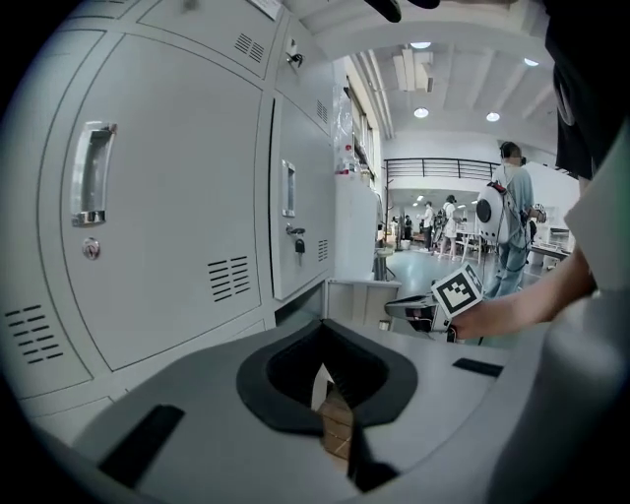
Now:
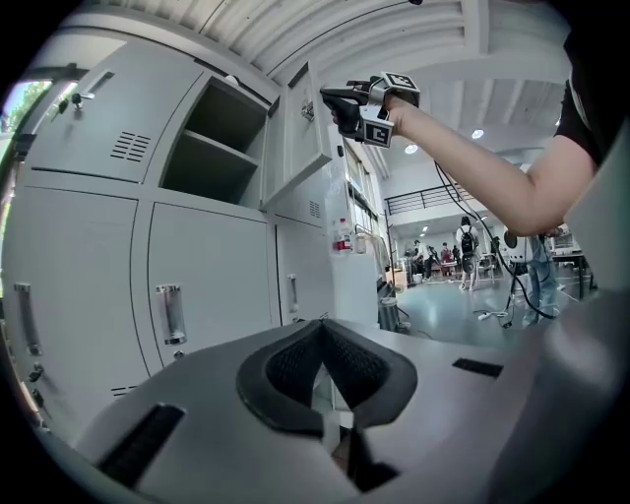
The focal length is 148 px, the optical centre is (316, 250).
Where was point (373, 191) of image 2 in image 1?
[374, 148]
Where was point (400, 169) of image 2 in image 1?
[405, 132]
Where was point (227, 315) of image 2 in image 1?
[180, 190]
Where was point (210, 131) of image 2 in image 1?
out of view
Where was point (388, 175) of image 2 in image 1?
[392, 135]
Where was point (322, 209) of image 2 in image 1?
[330, 118]
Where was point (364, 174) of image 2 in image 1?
[367, 129]
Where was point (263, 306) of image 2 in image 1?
[242, 195]
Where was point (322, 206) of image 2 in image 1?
[330, 115]
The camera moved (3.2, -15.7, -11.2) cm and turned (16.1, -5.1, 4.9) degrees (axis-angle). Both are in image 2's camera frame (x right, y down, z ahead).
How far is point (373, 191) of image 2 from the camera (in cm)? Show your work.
In image 1: (374, 148)
Lens distortion: too large to triangulate
Depth by eye ≈ 541.0 cm
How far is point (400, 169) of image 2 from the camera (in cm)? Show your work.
In image 1: (405, 132)
Lens distortion: too large to triangulate
Depth by eye ≈ 545.0 cm
